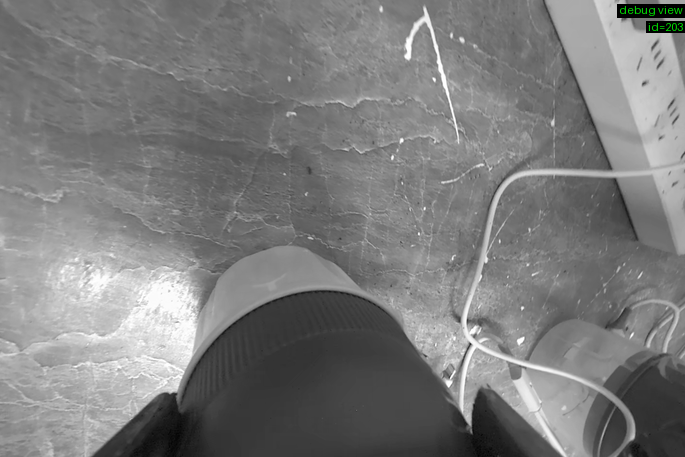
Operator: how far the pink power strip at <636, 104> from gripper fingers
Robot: about 247 mm
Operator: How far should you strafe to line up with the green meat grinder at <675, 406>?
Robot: 204 mm right
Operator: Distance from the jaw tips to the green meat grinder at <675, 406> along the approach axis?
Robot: about 63 mm
